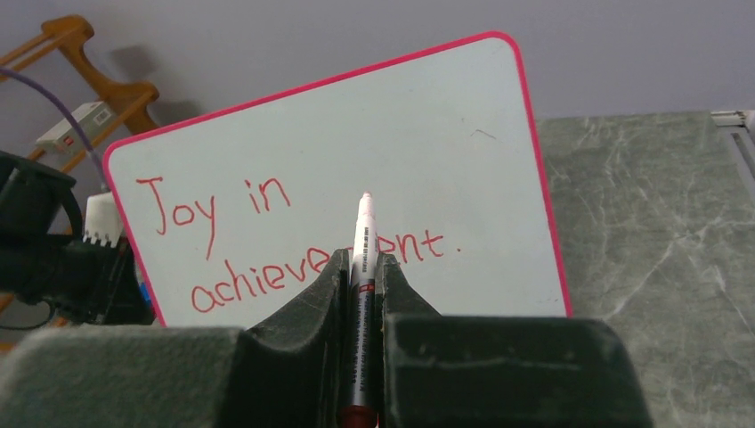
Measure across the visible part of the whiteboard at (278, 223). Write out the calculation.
Actual size ≈ 41.6 cm
Edge pixels: (135, 253), (543, 170)
Size in pixels = sqrt((543 - 135)^2 + (253 - 170)^2) = 416 px
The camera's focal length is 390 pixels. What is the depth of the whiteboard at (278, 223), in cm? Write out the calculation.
Depth = focal length * actual size / size in pixels = 390 * 41.6 / 416 = 39.0 cm
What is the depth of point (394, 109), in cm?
35.4
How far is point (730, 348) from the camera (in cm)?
36.3
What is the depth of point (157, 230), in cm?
39.5
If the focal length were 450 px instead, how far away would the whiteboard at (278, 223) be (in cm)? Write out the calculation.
Depth = focal length * actual size / size in pixels = 450 * 41.6 / 416 = 45.0 cm
